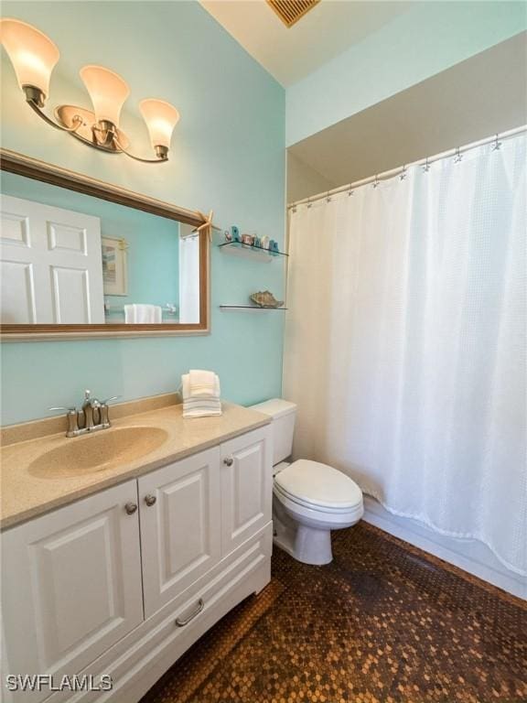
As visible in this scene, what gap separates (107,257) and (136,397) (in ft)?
2.03

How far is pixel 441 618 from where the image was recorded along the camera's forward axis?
3.96ft

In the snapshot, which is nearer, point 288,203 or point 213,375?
point 213,375

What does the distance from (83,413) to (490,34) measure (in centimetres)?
228

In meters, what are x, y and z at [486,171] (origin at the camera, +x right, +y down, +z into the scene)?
(0.98, -0.79, 1.20)

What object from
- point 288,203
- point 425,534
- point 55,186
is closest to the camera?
point 55,186

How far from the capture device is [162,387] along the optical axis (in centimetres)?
134

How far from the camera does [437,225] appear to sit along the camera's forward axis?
134 centimetres

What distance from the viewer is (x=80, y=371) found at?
108 centimetres

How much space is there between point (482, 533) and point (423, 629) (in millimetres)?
509

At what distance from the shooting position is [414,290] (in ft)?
4.68

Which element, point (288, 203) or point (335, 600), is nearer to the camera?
point (335, 600)

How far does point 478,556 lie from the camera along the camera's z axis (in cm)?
141

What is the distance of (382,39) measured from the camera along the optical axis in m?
1.42

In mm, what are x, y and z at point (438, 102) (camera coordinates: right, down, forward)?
(928, -1316, 1443)

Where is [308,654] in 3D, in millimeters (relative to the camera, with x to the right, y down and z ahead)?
(177, 1185, 1064)

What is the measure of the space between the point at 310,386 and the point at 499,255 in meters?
1.19

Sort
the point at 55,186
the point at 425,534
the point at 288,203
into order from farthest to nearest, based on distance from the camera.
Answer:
the point at 288,203 > the point at 425,534 > the point at 55,186

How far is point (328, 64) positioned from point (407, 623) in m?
2.92

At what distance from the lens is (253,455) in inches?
46.0

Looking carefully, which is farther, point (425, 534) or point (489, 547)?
point (425, 534)

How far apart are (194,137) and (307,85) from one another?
924mm

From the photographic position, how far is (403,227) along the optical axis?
1437 mm
